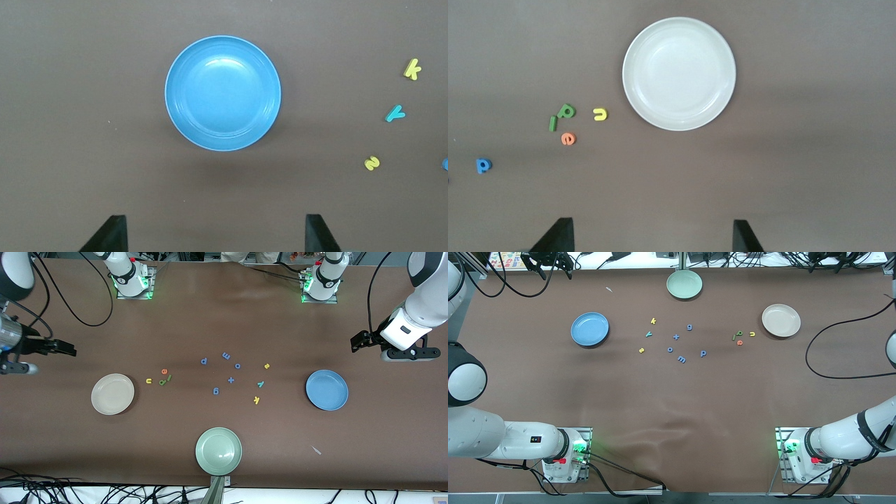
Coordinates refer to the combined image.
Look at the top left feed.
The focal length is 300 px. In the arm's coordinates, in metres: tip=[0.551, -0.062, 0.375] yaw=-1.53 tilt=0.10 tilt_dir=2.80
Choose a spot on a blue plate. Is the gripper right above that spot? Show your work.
Blue plate: pixel (223, 93)
Where the gripper would land: (238, 104)
Offset right in the picture ≈ -0.026 m
Offset up in the picture ≈ 0.019 m
Picture right, in the arm's axes = (cos(yaw), sin(yaw)) = (cos(-1.53), sin(-1.53)) = (0.041, -0.999)
Picture up, in the arm's axes = (-sin(yaw), cos(yaw)) = (0.999, 0.041)
Move = offset right · picture right + offset up · picture up = -0.026 · (0.041, -0.999) + 0.019 · (0.999, 0.041) = (0.018, 0.027) m
New position = tip + move = (0.551, -0.062) + (0.018, 0.027) = (0.569, -0.035) m
Distance to move = √(0.018² + 0.027²) = 0.032 m
Lined up (within 0.02 m)? 0.032 ≥ 0.02, so no
